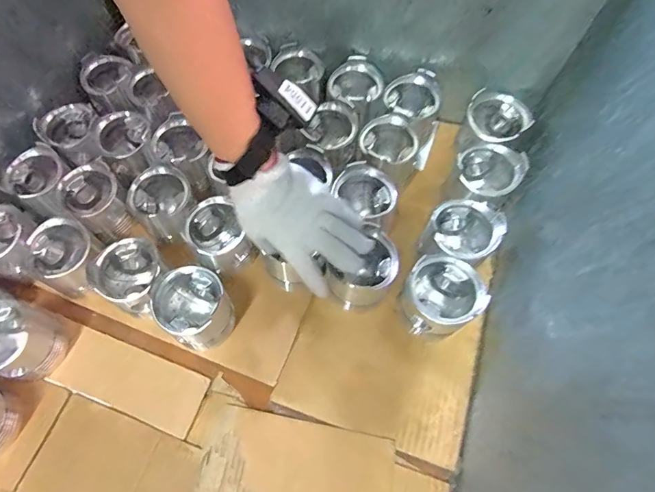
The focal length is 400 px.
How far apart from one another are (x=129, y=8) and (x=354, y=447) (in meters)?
0.480

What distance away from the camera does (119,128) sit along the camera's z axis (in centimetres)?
59.3

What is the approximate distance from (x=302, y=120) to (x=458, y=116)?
34.6cm

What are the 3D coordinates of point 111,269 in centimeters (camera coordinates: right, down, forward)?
(-28.3, 3.1, 50.4)

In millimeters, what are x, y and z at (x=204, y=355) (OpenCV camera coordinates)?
(-160, 142, 509)

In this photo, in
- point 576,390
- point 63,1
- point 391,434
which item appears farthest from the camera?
point 63,1

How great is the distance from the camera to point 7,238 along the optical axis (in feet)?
1.760

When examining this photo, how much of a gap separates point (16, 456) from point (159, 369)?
187 millimetres

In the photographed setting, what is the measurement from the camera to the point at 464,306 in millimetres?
510

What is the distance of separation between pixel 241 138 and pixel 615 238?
1.019 feet

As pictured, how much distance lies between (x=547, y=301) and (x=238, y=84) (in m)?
0.343

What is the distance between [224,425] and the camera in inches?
18.61

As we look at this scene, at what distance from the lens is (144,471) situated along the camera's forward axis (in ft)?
1.476

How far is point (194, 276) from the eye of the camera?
0.481 meters

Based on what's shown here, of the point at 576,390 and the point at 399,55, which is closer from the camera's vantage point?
the point at 576,390

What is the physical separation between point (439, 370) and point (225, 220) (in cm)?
33.7

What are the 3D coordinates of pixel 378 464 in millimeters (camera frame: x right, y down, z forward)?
(56, 248, 463)

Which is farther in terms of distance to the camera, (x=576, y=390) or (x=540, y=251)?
(x=540, y=251)

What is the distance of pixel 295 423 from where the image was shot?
18.71 inches

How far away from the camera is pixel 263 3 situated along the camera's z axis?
592 mm

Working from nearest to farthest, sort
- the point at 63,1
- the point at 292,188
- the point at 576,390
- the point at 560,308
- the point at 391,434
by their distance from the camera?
1. the point at 576,390
2. the point at 560,308
3. the point at 292,188
4. the point at 391,434
5. the point at 63,1

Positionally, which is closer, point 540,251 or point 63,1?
point 540,251

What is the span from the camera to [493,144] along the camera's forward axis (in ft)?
1.877
